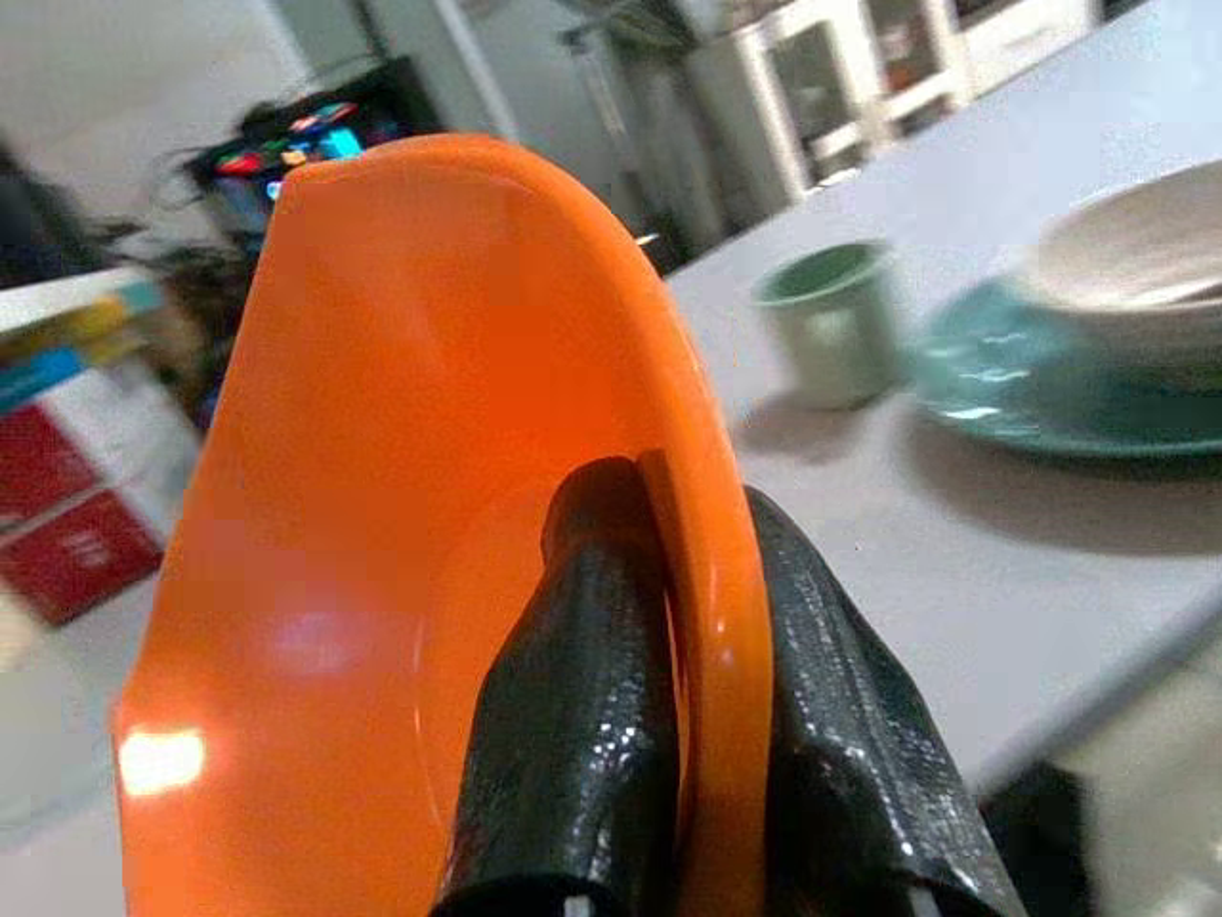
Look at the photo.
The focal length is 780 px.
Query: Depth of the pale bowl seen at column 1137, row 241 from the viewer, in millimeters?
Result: It's roughly 367 millimeters from the lens.
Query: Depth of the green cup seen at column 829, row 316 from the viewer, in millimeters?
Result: It's roughly 432 millimeters from the lens.
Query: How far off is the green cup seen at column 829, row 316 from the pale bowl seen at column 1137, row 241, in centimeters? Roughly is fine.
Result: Estimated: 15 centimeters.
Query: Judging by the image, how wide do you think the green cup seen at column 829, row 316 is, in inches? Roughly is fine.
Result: Just about 3 inches.
